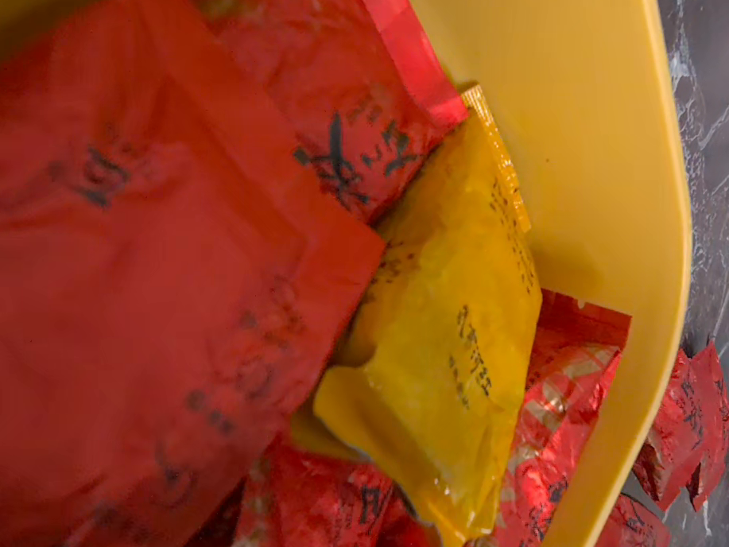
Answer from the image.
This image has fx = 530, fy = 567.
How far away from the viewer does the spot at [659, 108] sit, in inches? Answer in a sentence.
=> The distance between the lens and the spot at [659, 108] is 4.8 inches.
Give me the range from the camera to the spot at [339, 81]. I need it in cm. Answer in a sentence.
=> Along the camera's viewing axis, the spot at [339, 81] is 10.5 centimeters out.
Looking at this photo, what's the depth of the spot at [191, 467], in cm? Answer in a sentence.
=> The z-distance from the camera to the spot at [191, 467] is 7.5 centimeters.
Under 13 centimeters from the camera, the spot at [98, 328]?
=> yes
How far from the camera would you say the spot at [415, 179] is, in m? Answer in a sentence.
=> Relative to the camera, the spot at [415, 179] sits at a depth of 0.125 meters.
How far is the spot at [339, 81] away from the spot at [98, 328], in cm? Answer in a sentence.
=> The distance separating the spot at [339, 81] and the spot at [98, 328] is roughly 6.0 centimeters.
